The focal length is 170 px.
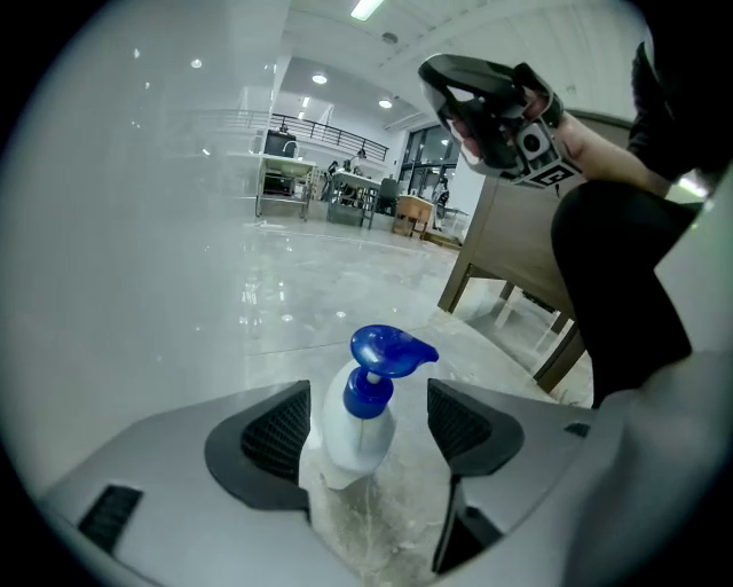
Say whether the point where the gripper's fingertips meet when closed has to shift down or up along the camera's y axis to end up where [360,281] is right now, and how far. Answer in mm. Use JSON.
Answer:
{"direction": "up", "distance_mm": 109}

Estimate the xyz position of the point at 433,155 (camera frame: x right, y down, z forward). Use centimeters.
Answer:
(258.1, -571.3, 572.9)

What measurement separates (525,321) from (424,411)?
0.905 m

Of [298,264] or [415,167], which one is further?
[415,167]

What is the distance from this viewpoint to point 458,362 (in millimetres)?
380

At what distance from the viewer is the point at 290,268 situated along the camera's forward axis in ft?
2.154

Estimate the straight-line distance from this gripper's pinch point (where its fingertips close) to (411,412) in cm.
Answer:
19.9

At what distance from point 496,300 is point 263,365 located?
1.179 m

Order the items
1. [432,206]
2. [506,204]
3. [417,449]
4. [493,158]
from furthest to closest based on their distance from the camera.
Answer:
[432,206] > [506,204] > [417,449] > [493,158]

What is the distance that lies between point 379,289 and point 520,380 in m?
0.549

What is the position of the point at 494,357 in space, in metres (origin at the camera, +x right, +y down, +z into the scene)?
(0.360, 0.181, 0.427)

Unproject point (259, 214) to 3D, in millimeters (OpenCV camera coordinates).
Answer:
(-1575, -1140, 2096)

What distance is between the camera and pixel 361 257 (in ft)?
3.460

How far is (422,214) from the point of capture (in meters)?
3.235

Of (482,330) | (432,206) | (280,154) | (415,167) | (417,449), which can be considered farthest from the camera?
(415,167)

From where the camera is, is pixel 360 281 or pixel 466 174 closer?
pixel 360 281

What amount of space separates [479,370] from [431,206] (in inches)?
142.81

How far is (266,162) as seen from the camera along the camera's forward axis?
1.770m

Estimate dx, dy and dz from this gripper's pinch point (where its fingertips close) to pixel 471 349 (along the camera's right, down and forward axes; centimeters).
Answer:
(28.0, 10.1, 33.4)

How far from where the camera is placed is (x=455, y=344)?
44.9 cm

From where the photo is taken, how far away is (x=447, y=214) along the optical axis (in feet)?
16.322

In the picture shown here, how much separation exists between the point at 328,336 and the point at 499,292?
1.357 m

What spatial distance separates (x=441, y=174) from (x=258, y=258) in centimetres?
745.4

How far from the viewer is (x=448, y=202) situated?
5061 millimetres

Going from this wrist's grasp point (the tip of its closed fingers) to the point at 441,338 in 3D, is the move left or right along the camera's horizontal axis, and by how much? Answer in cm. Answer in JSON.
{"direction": "right", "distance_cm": 19.3}

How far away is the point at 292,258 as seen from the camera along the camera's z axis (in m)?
0.771

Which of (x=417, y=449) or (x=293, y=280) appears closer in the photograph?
(x=417, y=449)
